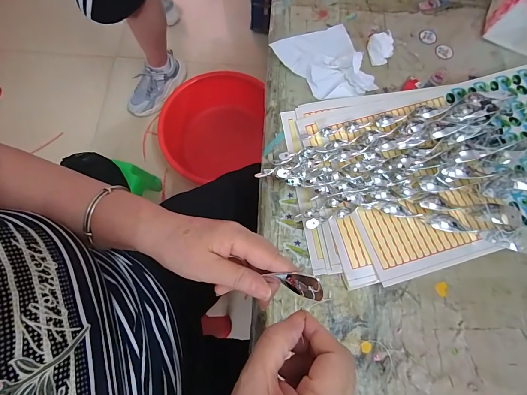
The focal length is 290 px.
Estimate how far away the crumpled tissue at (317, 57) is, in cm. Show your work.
Opposite edges: (269, 44), (377, 89)
Actual size ≈ 17.0 cm
Apparent size = √((377 - 269)² + (89 - 44)²) = 117 px
Depth = focal length × actual size / apparent size = 290 × 17.0 / 117 = 42.1 cm
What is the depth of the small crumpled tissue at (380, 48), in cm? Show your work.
Opposite edges: (380, 32), (380, 66)
Actual size ≈ 5.0 cm
Apparent size = 66 - 32 = 34 px
Depth = focal length × actual size / apparent size = 290 × 5.0 / 34 = 42.6 cm
